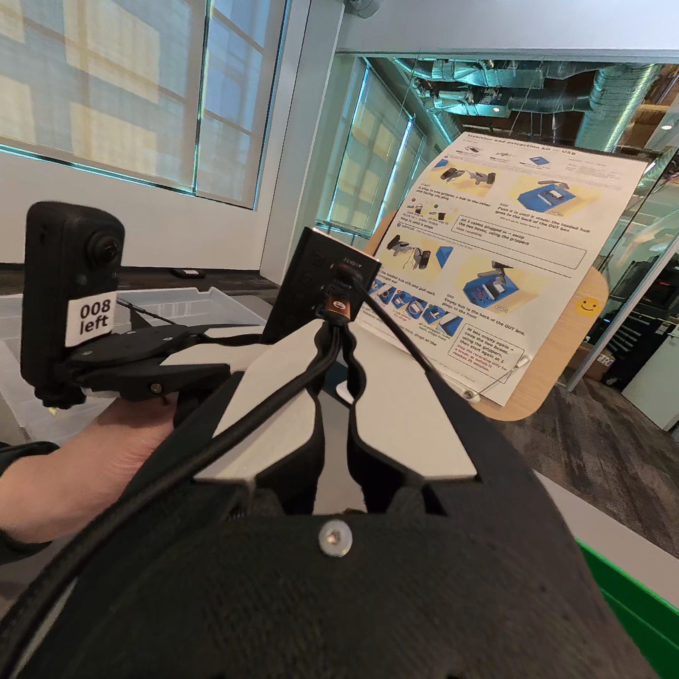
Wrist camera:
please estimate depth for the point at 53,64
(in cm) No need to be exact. ~177cm
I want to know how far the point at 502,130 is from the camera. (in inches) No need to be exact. ~190in
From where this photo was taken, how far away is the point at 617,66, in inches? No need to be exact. ~94in
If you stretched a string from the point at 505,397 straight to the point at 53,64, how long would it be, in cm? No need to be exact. ~301cm
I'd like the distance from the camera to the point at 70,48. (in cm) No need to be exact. ~179cm
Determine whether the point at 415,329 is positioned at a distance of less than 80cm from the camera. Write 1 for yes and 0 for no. 1
